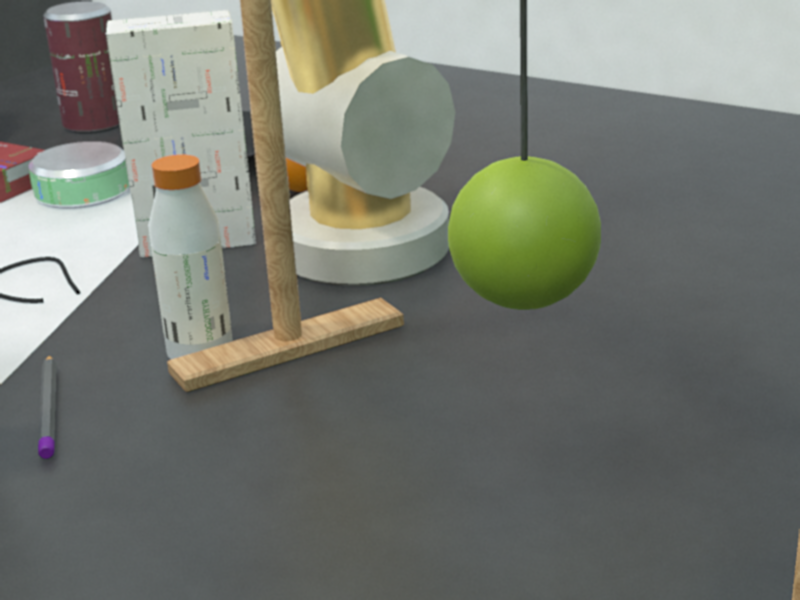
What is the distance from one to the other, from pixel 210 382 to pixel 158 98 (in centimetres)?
25.4

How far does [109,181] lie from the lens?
1.107 meters

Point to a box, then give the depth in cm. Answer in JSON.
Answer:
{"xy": [182, 113], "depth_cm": 95.9}

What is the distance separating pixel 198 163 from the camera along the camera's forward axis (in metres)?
0.801

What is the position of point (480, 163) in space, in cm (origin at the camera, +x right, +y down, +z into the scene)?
(7.4, -12.5, 116.3)

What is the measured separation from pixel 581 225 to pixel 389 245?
40.4 cm

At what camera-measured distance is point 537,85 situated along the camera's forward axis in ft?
4.512

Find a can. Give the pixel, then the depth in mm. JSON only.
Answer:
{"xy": [79, 175], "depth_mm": 1090}

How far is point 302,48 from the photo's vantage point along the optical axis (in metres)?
0.884

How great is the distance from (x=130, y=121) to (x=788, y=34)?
345.0 centimetres

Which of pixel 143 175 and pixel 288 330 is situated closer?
pixel 288 330

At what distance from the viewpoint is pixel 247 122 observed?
4.123 feet

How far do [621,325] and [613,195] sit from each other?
0.791 feet

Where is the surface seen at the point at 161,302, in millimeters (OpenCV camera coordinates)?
(-156, 2, 832)

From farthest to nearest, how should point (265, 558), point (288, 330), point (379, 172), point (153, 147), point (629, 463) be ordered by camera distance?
1. point (153, 147)
2. point (379, 172)
3. point (288, 330)
4. point (629, 463)
5. point (265, 558)

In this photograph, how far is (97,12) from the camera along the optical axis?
4.118 ft

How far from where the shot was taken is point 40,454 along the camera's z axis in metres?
0.741

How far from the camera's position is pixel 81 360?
85.4 centimetres

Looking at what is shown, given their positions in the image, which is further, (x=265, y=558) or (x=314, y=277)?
(x=314, y=277)
